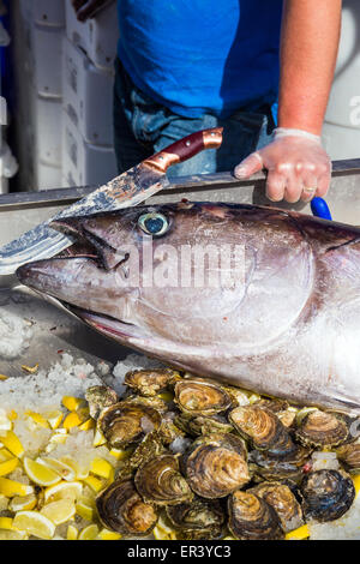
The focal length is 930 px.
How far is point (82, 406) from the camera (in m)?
1.362
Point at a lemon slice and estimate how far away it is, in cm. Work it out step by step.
Position in the image: (34, 525)
Endpoints: (15, 517), (54, 532)
Apparent size = √((54 - 15)² + (532 - 517)²) = 42 px
Actual size ≈ 5.4 cm
Distance from the camera = focal length · actual size / apparent size = 930 · 5.4 / 42 = 119.6 cm
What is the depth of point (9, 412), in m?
1.343
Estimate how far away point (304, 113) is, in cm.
156.1
